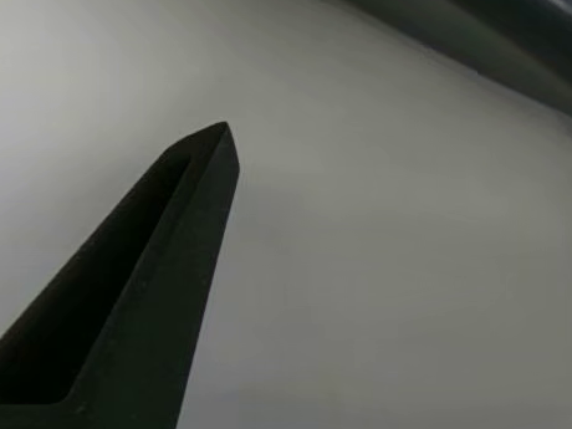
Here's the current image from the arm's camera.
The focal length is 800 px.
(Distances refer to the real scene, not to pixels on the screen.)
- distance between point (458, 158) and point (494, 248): 19 mm
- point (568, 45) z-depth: 109 mm
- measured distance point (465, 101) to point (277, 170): 38 mm
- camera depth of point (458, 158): 151 mm
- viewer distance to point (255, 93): 161 mm
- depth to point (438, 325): 149 mm
